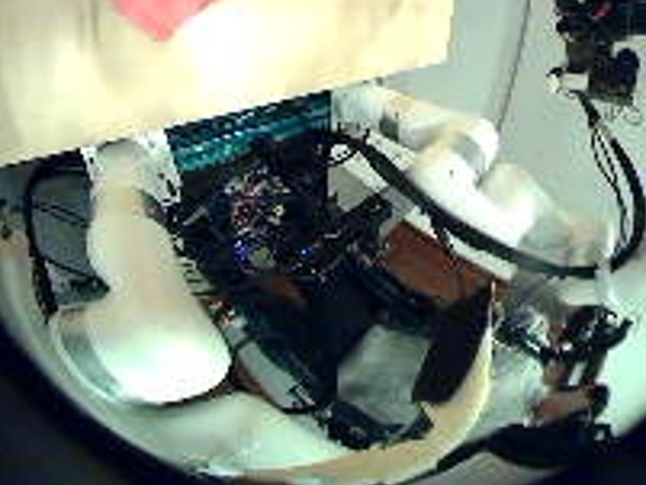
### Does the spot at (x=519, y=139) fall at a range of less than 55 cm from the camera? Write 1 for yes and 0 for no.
0

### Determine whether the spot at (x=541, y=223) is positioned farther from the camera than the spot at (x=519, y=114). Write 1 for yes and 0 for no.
0

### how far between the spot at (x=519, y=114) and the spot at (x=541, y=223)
~87.6 cm

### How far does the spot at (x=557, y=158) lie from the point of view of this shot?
Somewhere near 81.9 cm.

